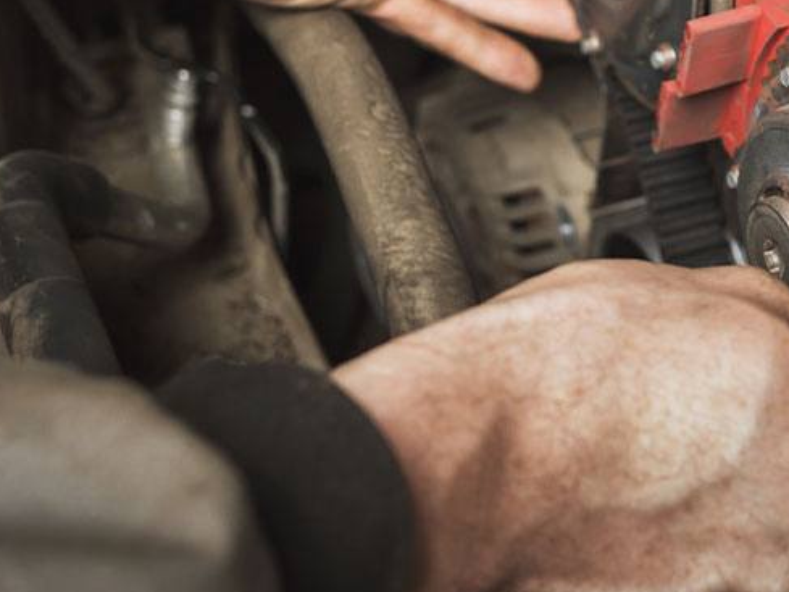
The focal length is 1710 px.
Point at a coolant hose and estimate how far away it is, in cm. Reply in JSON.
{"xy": [373, 163], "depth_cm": 86.8}
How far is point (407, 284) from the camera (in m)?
0.80
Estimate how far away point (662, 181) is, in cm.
88.8
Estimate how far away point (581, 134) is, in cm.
108.6
